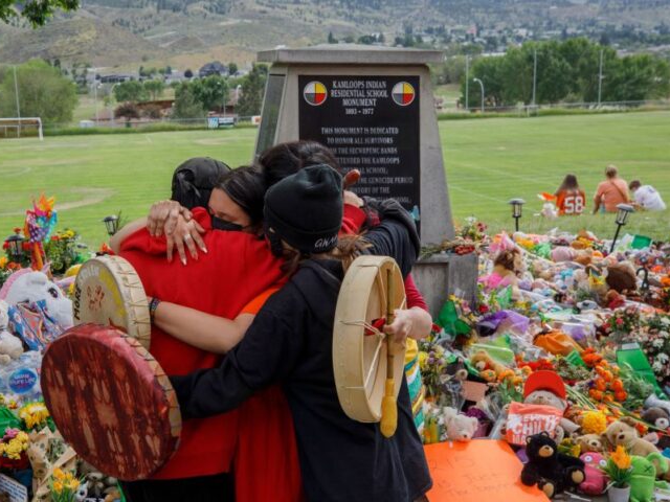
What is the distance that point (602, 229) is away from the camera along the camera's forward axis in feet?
42.5

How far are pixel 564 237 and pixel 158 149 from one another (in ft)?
108

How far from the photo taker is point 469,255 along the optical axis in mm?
7073

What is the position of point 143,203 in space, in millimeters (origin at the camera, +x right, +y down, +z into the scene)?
(-4840, -1207, 21500)

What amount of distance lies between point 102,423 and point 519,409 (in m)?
3.17

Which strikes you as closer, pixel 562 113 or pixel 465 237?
pixel 465 237

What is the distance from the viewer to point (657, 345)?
6.48 m

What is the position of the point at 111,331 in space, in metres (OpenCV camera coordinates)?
(-0.65, 0.23, 2.46)

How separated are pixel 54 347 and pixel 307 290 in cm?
79

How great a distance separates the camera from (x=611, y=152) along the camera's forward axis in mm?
34662

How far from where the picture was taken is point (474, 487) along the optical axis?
450cm

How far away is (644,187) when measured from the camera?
17.0 m

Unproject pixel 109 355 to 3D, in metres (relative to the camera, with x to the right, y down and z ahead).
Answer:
(-0.65, 0.30, 2.42)

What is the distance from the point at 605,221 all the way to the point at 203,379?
12.3 m

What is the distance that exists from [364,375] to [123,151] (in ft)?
132

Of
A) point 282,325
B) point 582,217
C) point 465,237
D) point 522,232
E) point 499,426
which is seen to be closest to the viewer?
point 282,325

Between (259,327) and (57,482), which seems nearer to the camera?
(259,327)

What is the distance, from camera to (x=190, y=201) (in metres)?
3.15

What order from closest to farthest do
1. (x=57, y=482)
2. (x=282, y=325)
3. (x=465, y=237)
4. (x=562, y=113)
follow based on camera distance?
(x=282, y=325) < (x=57, y=482) < (x=465, y=237) < (x=562, y=113)

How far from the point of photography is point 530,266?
9.65 meters

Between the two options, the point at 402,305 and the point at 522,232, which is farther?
the point at 522,232

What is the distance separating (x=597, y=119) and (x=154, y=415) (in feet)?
191

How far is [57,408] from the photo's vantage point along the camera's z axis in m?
2.68
